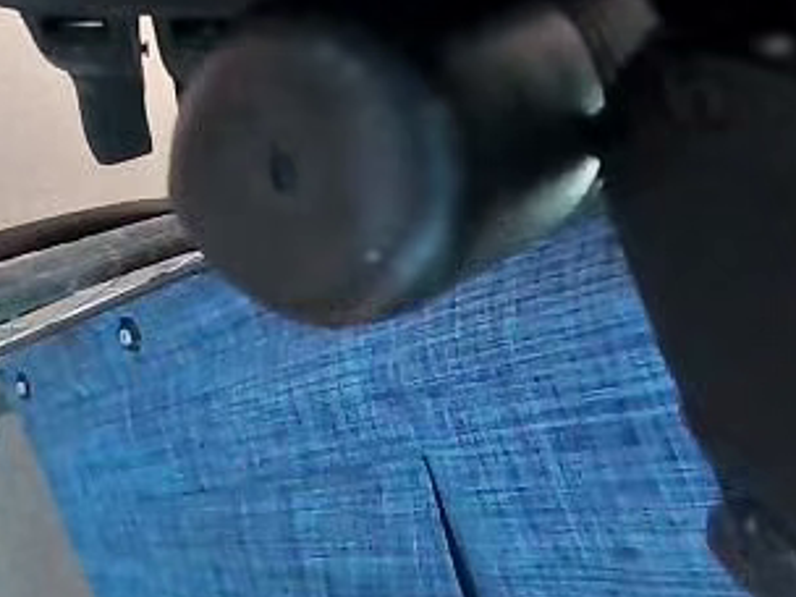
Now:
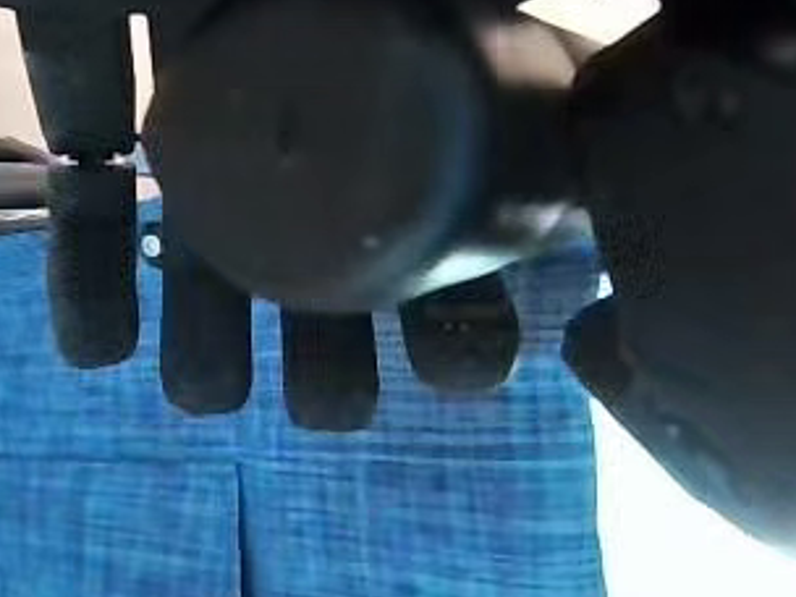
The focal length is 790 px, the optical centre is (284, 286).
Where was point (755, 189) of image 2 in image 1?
on the gripper
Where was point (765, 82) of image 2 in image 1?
on the gripper
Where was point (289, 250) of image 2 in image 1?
on the gripper
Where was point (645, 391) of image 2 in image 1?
on the gripper
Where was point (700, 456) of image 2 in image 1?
on the gripper
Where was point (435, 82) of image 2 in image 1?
on the gripper
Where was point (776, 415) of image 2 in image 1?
on the gripper
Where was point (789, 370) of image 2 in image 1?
on the gripper
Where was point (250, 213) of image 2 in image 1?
on the gripper
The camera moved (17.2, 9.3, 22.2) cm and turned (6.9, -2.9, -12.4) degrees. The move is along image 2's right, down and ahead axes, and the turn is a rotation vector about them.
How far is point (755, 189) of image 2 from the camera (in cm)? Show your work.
Same point in image 1: it moves with the camera, so can't triangulate
Depth ≈ 5.5 cm
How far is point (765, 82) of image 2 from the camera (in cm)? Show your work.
Same point in image 1: it moves with the camera, so can't triangulate
Depth ≈ 5.2 cm
